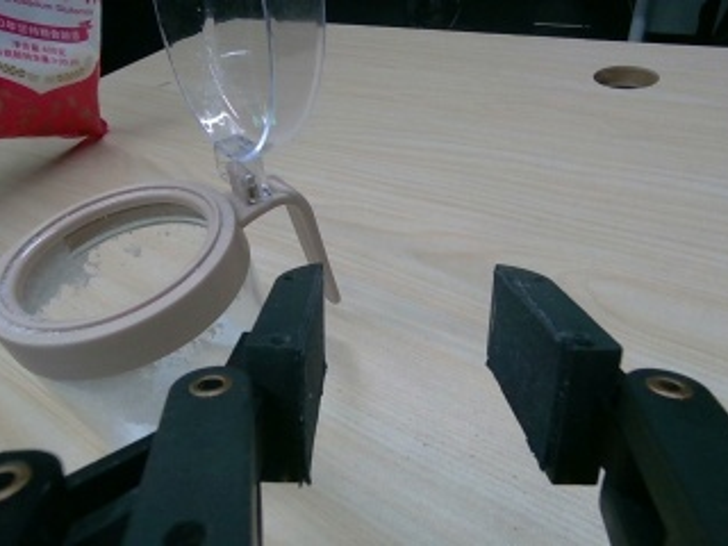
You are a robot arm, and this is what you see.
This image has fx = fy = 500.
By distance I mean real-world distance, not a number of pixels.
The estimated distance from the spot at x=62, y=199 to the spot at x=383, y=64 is 31.7 cm.
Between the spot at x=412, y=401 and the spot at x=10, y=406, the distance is 19.0 cm.
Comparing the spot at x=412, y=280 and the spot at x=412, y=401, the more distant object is the spot at x=412, y=280.
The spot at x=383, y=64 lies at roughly 49.6 cm from the camera.
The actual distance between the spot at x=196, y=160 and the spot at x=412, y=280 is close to 22.5 cm.
